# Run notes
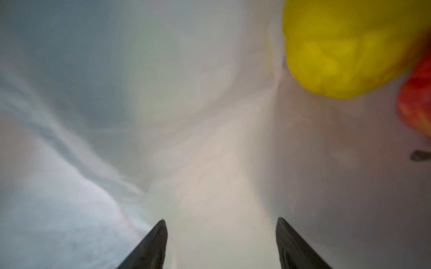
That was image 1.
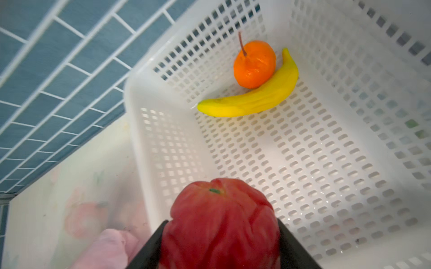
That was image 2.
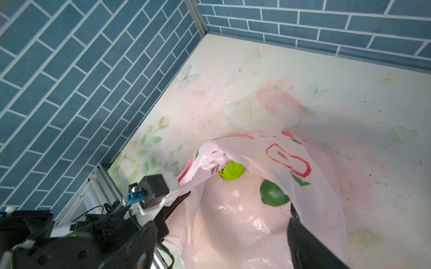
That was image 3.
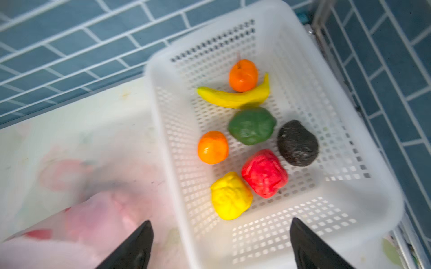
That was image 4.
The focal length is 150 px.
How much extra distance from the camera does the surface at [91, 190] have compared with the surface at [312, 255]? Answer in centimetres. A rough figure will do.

approx. 29 centimeters

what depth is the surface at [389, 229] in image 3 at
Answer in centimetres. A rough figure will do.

approx. 28 centimeters

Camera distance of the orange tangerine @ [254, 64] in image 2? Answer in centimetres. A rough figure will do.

approx. 20 centimeters

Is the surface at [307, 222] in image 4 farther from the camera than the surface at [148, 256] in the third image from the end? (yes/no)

yes

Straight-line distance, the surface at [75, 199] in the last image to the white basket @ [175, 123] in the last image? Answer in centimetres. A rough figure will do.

approx. 32 centimeters

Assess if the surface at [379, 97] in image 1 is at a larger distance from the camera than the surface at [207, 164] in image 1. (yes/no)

no

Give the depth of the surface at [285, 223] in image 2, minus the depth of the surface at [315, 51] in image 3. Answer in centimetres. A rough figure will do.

-28 centimeters

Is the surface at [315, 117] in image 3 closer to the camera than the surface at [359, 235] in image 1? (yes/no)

no

